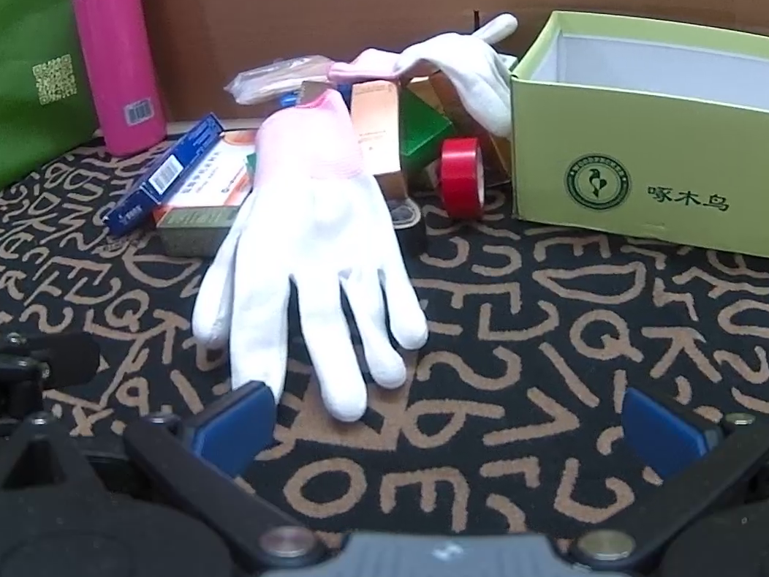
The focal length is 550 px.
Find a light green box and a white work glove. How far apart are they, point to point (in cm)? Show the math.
Light green box: pixel (686, 134), depth ≈ 25.5 cm
White work glove: pixel (312, 223), depth ≈ 24.1 cm
Gap in the image plane ≈ 18.9 cm
Depth gap = 25.5 − 24.1 = 1.4 cm
Distance = √(gap in the image plane² + depth gap²) = √(18.9² + 1.4²) = 19.0 cm
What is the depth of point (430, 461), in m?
0.20
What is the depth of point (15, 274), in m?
0.30
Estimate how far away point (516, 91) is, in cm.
27.2
